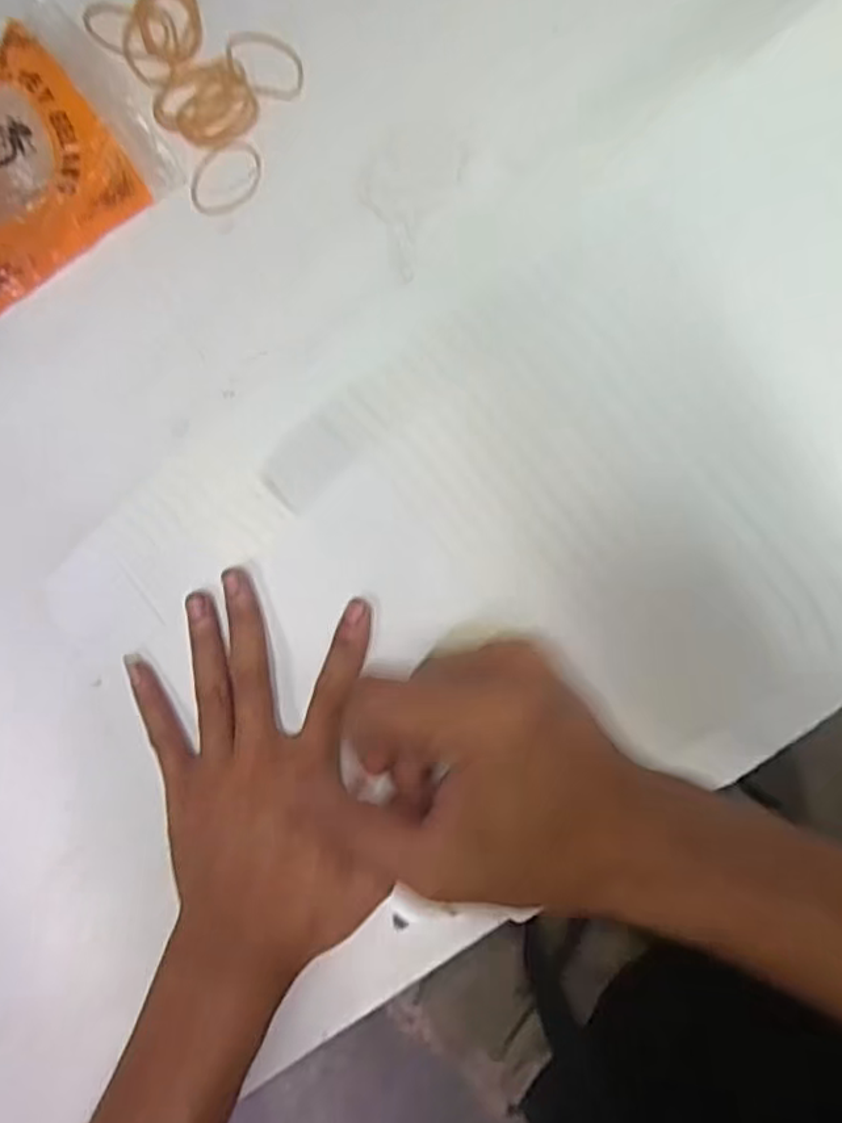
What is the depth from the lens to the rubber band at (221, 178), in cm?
39.1
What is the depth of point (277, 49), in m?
0.39
